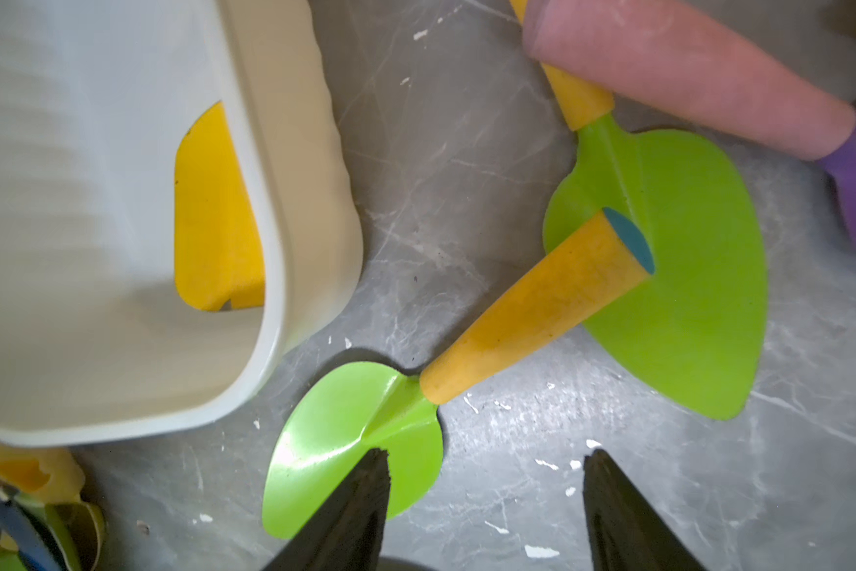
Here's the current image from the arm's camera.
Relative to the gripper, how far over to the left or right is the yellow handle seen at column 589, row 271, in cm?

3.5 to the right

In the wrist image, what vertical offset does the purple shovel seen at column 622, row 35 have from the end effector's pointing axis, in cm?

10.2 up

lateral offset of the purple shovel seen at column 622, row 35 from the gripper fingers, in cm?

3.8 to the right

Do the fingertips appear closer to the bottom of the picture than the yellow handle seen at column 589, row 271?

yes

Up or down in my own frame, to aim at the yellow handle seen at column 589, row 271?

up

